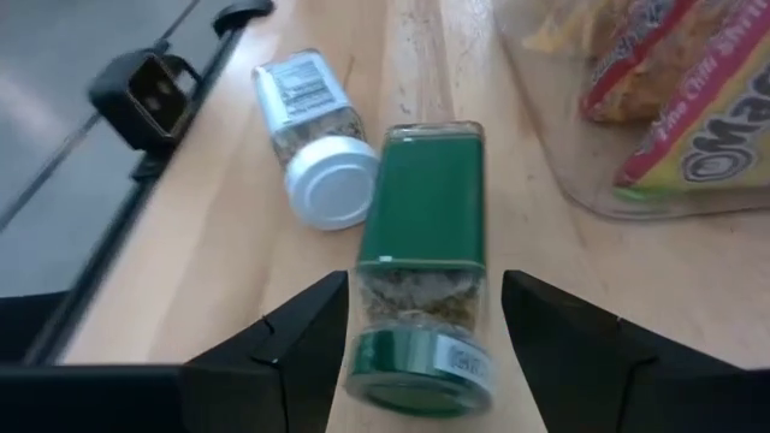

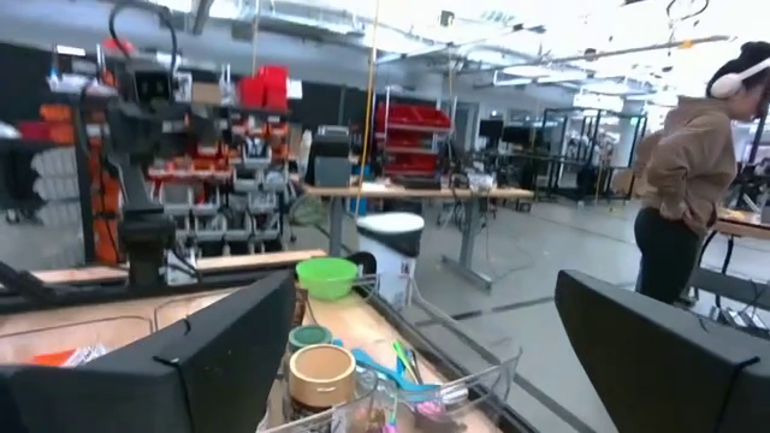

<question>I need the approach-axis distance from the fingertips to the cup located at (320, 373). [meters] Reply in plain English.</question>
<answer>That'd be 0.172 m.</answer>
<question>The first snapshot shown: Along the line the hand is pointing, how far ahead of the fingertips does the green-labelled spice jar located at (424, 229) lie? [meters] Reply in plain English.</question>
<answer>0.020 m in the pointing direction.</answer>
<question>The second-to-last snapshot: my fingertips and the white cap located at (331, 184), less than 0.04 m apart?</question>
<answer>No.</answer>
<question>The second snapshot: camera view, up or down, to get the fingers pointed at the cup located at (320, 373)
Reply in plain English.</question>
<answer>Nudge it down.</answer>
